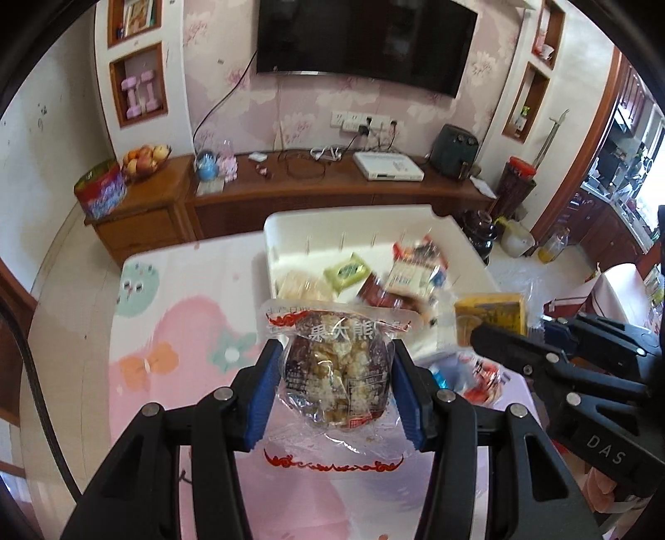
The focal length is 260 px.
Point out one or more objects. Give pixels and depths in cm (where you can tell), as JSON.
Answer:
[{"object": "yellow snack", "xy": [490, 313]}, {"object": "fruit bowl", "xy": [145, 160], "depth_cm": 79.4}, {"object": "white box", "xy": [388, 166], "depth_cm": 120.0}, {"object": "red tin", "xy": [99, 191]}, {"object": "white bin", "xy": [291, 226], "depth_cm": 38.1}, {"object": "wooden TV cabinet", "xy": [324, 195], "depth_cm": 111.6}]

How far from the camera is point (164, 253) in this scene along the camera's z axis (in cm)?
40.9

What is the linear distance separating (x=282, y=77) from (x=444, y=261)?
115.1 cm

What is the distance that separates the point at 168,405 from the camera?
10.33 inches

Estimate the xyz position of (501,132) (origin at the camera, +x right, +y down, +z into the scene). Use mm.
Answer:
(1154, -1010, 1218)

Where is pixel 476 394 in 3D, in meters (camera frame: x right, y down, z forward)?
(0.188, 0.146, 0.267)

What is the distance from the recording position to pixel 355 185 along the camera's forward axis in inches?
44.02

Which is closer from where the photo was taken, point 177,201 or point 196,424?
point 196,424

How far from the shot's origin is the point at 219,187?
1.028m

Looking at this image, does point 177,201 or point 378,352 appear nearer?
point 378,352

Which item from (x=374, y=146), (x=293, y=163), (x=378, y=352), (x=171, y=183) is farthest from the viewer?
(x=374, y=146)

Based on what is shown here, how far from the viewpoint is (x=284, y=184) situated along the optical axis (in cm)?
106.7

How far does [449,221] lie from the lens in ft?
1.349

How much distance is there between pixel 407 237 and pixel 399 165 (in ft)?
3.103

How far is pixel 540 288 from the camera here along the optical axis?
1412 millimetres

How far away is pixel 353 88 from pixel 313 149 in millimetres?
420

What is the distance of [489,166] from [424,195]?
0.780m

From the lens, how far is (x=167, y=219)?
0.862 m
